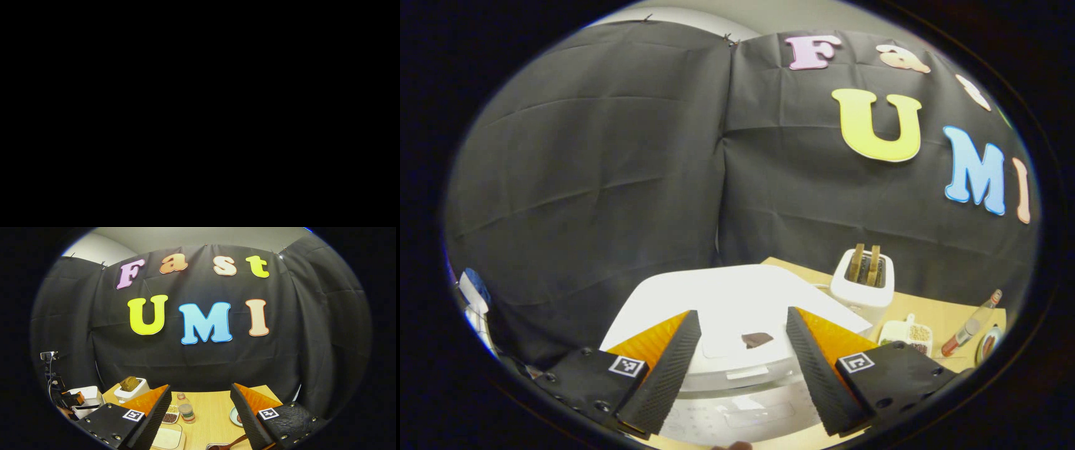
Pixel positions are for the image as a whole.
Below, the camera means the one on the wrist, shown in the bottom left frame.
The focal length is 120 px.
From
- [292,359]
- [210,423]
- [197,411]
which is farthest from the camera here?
[292,359]

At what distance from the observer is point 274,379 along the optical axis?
754 mm

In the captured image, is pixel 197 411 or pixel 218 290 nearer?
pixel 197 411

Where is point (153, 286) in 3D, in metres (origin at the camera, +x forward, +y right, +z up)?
(0.784, -0.361, 0.466)

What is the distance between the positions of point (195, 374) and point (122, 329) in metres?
0.684

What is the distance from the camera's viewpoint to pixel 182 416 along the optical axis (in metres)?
0.402

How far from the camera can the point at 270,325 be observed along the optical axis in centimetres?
75.1

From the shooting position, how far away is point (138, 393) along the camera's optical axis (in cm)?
47.2

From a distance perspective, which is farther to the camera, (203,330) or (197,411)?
(203,330)

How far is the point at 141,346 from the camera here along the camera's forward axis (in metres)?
0.803

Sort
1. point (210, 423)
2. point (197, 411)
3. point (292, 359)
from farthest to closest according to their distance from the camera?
point (292, 359) → point (197, 411) → point (210, 423)

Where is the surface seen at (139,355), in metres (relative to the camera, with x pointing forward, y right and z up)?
(0.805, -0.460, -0.155)

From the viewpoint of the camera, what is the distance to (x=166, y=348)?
806 mm

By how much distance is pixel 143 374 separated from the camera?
817 millimetres

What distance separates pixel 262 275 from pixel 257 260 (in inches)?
8.62

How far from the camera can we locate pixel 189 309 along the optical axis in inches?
31.09

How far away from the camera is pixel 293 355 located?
2.391ft

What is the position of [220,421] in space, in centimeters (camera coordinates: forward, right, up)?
(40.7, 10.6, -45.0)

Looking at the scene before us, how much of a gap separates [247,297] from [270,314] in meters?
0.235

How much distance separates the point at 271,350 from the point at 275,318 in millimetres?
278

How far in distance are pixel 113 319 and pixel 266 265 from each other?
57.44 inches

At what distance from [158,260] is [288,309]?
123.3 centimetres
